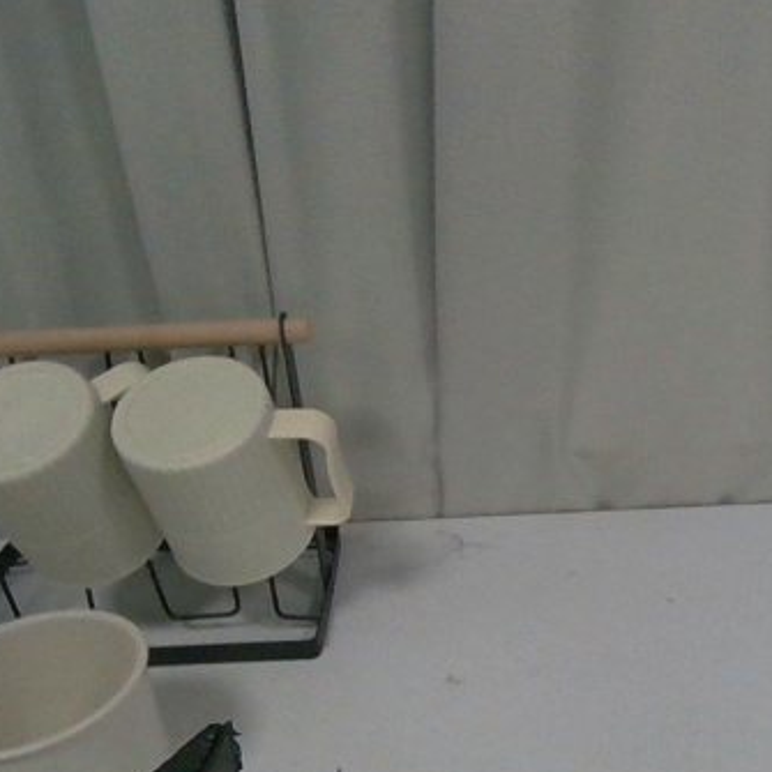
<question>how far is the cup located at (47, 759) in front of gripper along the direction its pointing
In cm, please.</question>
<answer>17.7 cm</answer>
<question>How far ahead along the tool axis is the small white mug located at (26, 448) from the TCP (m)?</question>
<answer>0.304 m</answer>
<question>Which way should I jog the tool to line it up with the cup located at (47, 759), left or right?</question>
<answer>left</answer>
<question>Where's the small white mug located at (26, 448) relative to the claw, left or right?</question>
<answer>left</answer>
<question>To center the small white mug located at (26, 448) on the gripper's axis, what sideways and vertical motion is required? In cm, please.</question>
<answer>22.8 cm left, 11.1 cm down</answer>
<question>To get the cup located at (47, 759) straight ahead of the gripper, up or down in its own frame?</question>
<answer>down</answer>
